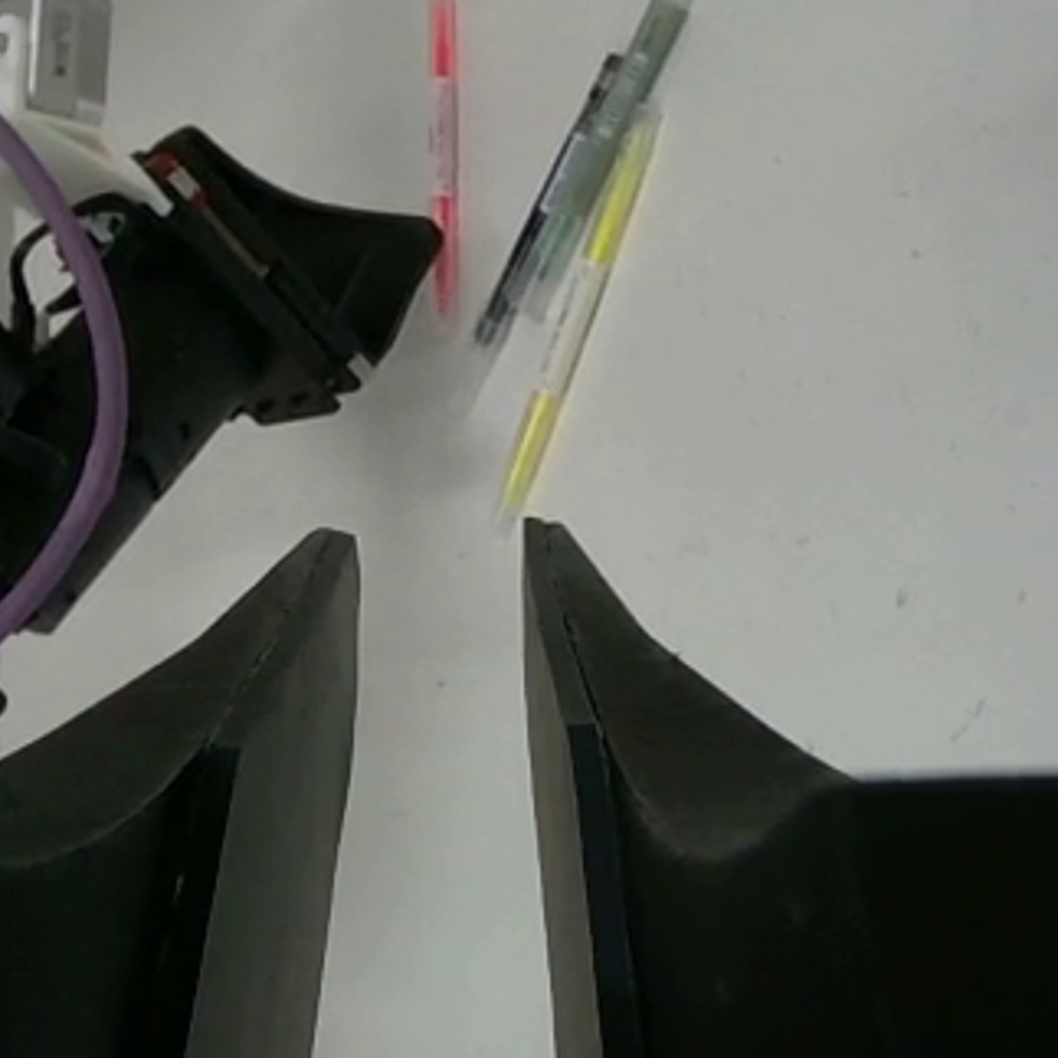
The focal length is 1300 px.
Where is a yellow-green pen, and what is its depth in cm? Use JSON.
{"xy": [614, 221], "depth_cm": 42.7}
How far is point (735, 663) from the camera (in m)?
0.38
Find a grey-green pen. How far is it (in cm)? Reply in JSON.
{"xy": [663, 24], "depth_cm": 41.5}
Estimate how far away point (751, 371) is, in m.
0.38
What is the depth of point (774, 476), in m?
0.37
